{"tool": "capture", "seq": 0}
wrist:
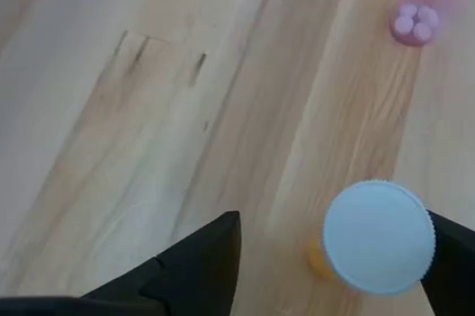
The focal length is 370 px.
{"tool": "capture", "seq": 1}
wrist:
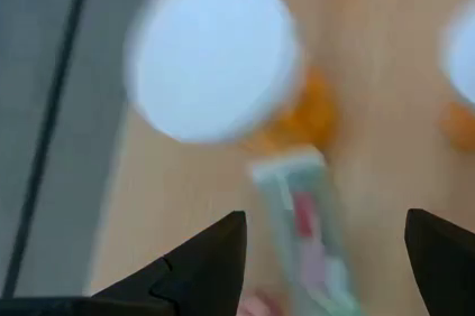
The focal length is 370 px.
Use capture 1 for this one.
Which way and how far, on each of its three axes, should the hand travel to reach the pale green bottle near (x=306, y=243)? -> Left: 5 mm, down: 20 mm, forward: 23 mm.
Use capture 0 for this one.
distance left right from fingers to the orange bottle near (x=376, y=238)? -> Right: 9 mm.
